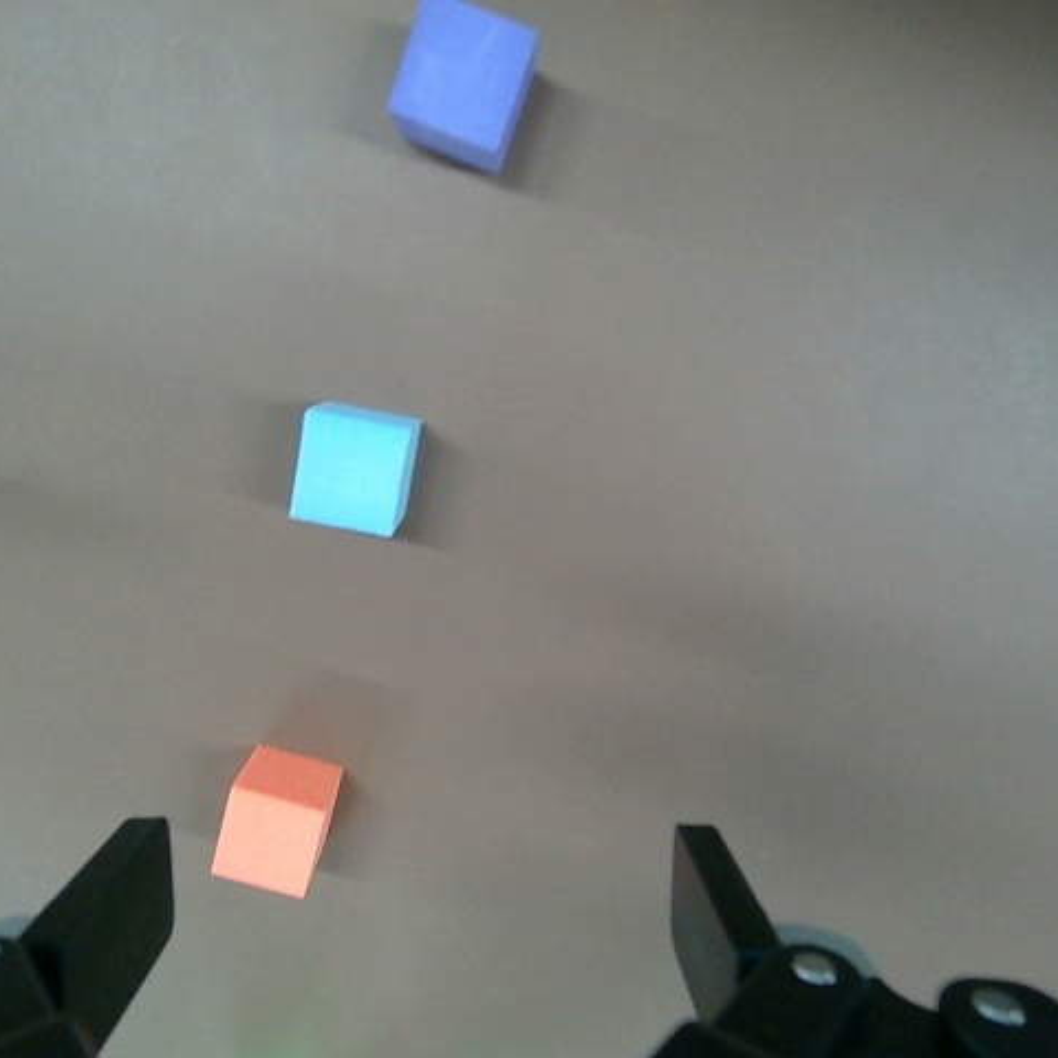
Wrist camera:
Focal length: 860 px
A tray lid slides in from the camera's right side. Which is hidden last: the blue block seen at 468,60 or the orange block seen at 283,792?
The orange block.
Suppose a calibration error shifted a marker from the orange block seen at 283,792 to the blue block seen at 468,60. In which direction is the shift, right or left?
Right.
